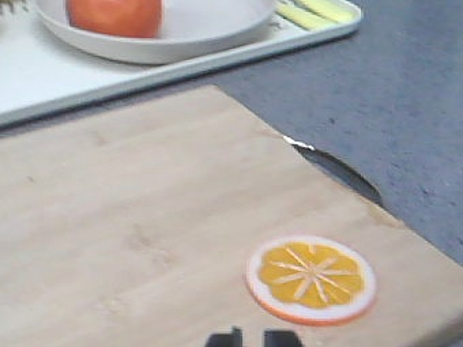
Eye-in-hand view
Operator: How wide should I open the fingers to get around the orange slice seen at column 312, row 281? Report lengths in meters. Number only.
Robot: 0.058
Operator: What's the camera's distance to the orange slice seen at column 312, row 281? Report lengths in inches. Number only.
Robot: 11.7
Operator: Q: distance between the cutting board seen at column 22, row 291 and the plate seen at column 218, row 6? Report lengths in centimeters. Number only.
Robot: 39.7
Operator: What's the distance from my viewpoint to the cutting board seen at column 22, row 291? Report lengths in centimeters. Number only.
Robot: 29.1
